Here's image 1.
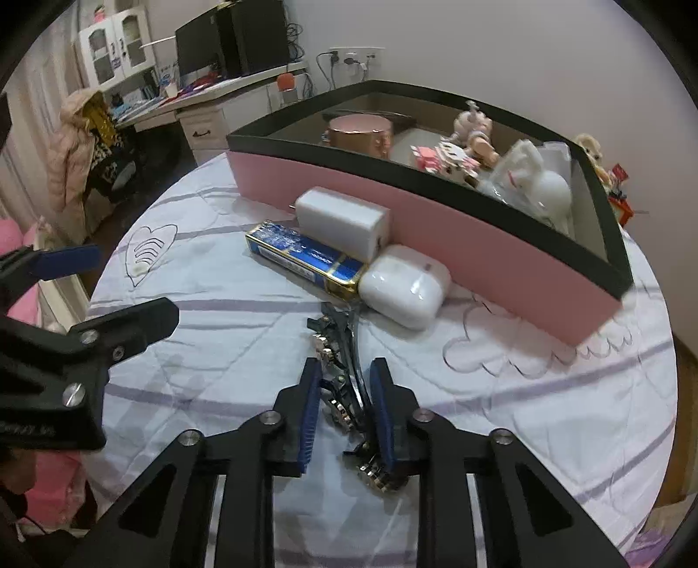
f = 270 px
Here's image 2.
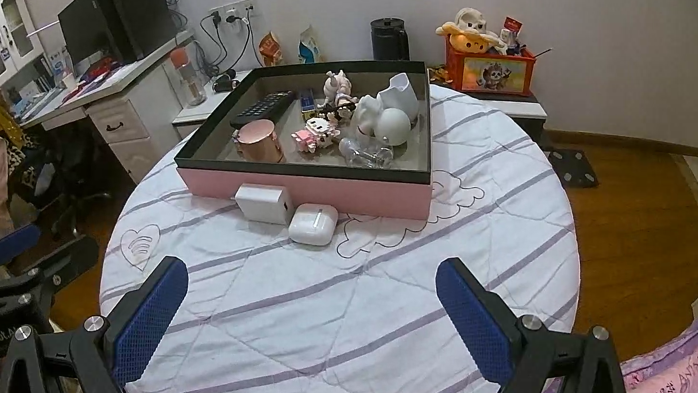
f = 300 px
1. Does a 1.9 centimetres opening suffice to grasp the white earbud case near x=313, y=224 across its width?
No.
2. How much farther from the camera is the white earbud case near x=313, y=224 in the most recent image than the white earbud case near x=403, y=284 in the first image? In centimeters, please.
14.2
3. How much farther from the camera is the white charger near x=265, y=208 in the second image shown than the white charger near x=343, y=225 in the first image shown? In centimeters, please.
15.4
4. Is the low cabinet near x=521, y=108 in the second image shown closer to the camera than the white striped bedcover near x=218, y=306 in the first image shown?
No.
